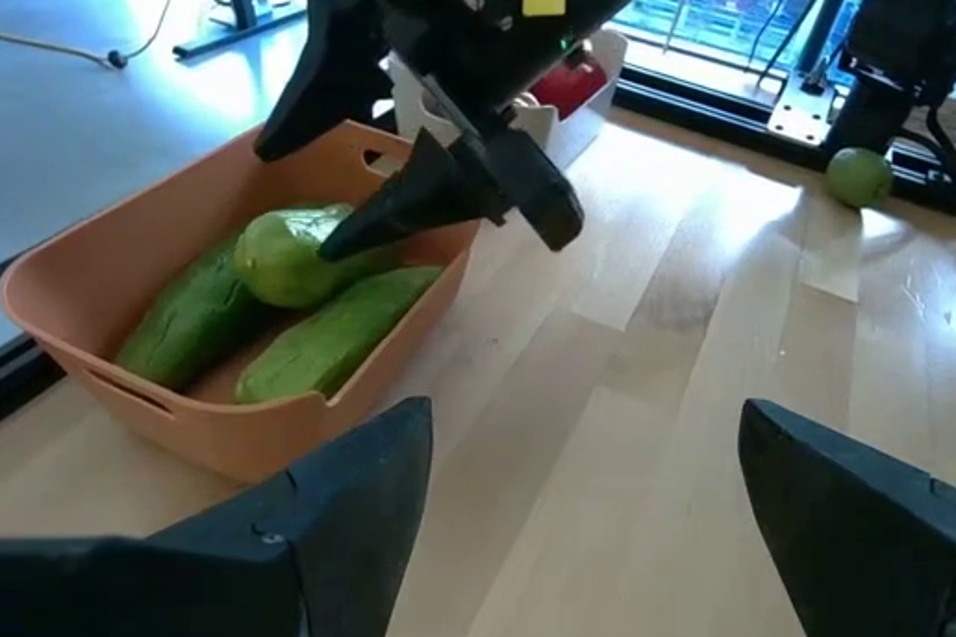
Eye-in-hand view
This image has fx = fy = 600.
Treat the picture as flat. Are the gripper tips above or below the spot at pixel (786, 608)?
Above.
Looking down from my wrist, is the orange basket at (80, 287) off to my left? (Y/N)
Y.
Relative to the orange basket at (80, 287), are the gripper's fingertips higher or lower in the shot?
Lower.
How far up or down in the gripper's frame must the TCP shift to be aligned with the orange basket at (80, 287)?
Down 2.2 cm.
